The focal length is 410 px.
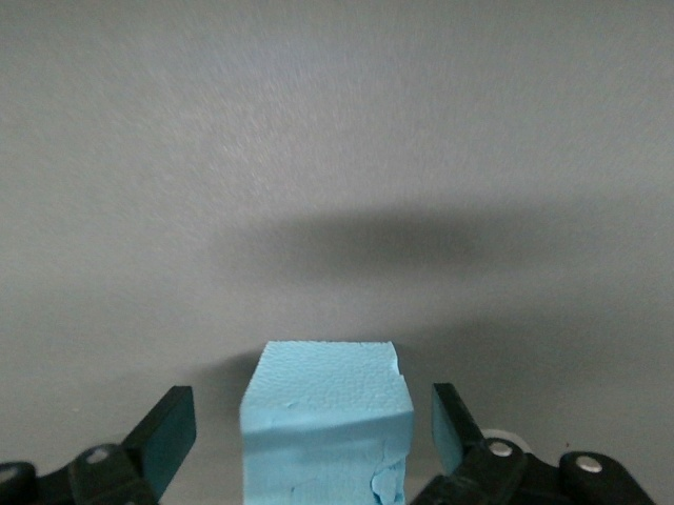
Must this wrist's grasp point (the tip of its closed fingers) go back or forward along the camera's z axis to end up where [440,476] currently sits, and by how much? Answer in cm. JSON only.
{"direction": "back", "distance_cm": 7.6}

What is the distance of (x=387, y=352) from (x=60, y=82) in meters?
0.18

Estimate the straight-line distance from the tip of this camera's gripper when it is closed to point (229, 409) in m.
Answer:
0.05

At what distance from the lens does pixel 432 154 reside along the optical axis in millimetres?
172

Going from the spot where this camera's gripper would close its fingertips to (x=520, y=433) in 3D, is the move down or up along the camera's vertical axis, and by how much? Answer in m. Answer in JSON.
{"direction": "down", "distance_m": 0.022}

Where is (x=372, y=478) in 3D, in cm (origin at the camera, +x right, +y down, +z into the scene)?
(1.1, 7.4, 13.6)

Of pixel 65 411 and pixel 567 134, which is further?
pixel 65 411

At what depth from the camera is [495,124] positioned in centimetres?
17.0

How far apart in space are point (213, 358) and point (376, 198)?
4.07 inches

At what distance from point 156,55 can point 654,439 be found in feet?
0.93

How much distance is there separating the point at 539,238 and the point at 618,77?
0.07 metres

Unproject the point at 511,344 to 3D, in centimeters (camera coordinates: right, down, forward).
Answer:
(7.8, 4.0, 18.5)

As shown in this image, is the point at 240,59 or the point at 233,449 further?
the point at 233,449

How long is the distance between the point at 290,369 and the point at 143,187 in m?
0.10

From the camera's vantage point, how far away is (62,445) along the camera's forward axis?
194 mm

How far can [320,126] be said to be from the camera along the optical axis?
170 millimetres

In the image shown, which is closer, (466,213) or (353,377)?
(353,377)

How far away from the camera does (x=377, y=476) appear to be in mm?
136

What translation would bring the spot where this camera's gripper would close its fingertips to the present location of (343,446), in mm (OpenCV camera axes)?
(11, 0, -30)

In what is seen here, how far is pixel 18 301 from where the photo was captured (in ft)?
0.60

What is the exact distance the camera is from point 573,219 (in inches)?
6.91

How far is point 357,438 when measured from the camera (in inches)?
5.26

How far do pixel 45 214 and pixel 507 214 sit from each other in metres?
0.20

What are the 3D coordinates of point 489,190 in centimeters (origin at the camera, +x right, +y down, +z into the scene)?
(6.4, -2.8, 17.4)

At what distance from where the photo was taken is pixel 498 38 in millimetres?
164
